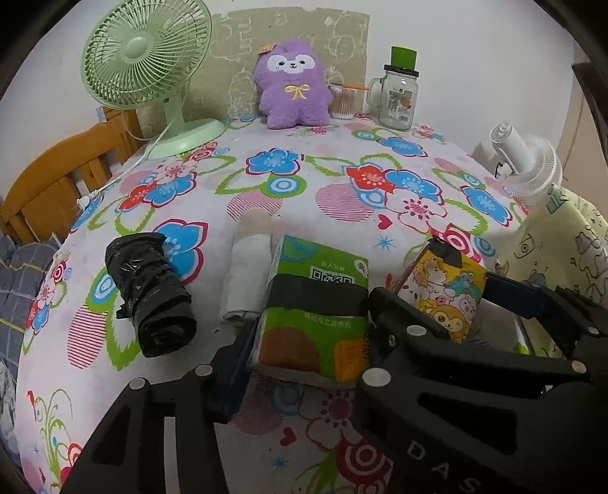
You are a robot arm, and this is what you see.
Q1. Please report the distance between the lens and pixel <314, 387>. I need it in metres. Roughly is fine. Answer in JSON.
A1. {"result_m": 0.11}

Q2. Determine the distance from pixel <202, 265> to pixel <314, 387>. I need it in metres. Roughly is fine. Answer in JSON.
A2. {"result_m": 0.12}

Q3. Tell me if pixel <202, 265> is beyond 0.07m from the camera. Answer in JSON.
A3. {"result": true}

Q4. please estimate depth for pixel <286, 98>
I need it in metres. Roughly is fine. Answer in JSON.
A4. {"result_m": 0.36}

